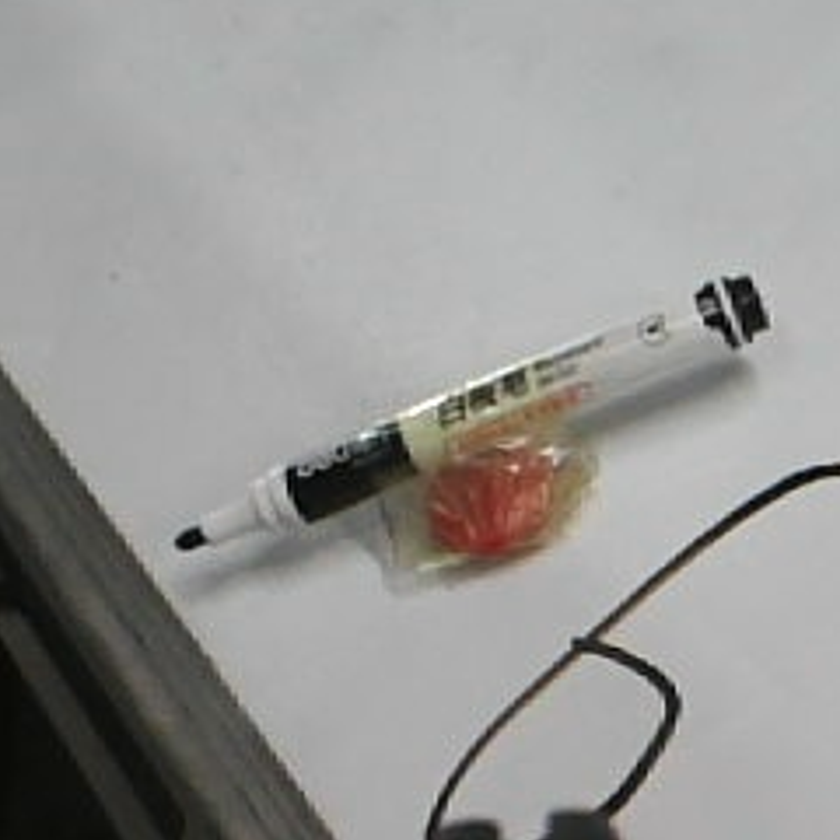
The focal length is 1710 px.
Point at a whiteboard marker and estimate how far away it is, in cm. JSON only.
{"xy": [645, 351], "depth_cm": 37.8}
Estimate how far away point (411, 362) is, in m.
0.410
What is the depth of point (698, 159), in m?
0.414
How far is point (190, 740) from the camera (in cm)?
36.7
